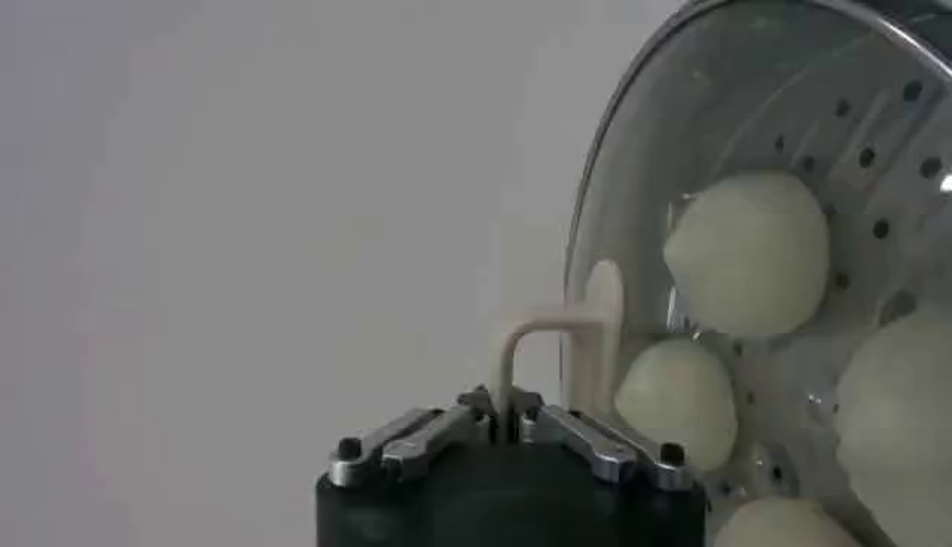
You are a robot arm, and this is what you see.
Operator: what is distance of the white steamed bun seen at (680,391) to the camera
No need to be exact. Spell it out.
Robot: Twenty-six centimetres.
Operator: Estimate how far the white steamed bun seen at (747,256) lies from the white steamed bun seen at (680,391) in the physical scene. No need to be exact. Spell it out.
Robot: Nine centimetres.
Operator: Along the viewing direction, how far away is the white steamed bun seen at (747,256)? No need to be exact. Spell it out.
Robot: Twenty centimetres.
